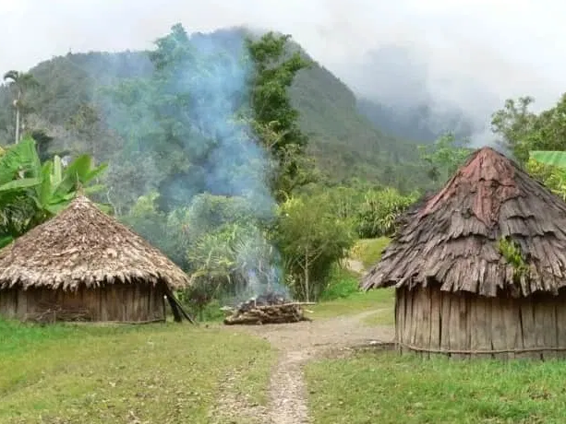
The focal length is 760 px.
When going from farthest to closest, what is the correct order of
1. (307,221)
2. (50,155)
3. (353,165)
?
(353,165) > (50,155) > (307,221)

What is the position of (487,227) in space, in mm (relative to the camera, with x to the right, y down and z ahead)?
(3379, 252, 12646)

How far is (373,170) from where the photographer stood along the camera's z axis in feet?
238

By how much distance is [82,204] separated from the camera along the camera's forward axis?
2048 cm

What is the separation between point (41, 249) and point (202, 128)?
18393 millimetres

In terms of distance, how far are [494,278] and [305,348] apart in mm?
4912

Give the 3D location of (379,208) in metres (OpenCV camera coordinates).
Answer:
(5.77, -0.19, 45.91)

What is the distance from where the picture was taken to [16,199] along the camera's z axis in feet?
72.6

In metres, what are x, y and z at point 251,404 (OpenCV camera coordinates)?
(-0.41, 2.52, 10.01)

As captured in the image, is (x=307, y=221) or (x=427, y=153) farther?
(x=427, y=153)

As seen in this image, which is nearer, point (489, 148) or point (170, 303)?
point (489, 148)

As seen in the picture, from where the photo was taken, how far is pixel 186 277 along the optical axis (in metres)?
20.5

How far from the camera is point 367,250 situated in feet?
133

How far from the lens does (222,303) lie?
26.3m

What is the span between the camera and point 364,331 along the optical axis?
18.9 meters

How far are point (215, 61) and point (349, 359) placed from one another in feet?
88.3

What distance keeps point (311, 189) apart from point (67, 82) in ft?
135

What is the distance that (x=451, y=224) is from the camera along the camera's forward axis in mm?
12961

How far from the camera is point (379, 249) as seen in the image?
133 ft

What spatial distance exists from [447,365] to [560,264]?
241cm

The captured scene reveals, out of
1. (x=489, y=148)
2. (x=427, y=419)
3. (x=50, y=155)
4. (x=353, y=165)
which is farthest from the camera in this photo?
(x=353, y=165)

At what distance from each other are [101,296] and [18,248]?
2.39 metres

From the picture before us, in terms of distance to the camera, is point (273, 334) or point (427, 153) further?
point (427, 153)
